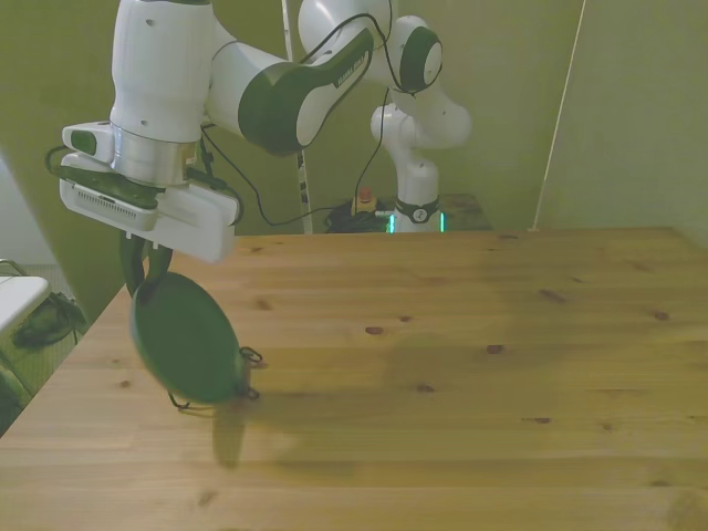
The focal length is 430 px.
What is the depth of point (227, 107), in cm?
45.2
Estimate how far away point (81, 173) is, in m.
0.472
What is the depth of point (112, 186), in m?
0.472
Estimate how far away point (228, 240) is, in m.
0.488
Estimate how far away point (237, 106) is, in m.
0.445
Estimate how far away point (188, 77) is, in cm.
40.1
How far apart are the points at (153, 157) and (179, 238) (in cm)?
9.4
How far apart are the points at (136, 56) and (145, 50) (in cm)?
1.1
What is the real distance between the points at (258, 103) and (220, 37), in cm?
8.9
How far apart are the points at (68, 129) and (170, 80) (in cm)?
13.5
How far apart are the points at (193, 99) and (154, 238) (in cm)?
16.5
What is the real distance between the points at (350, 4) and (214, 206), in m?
0.338
